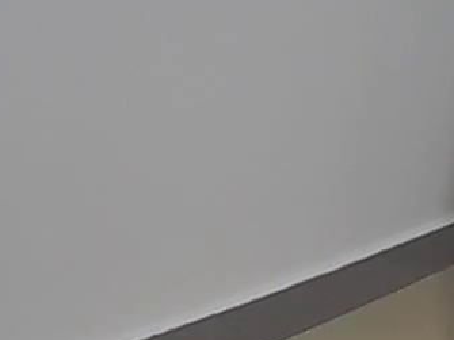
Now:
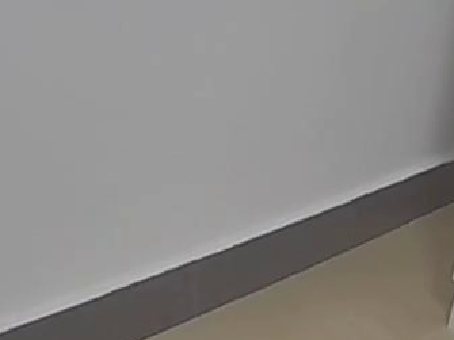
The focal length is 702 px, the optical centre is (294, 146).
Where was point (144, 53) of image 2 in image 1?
[171, 112]
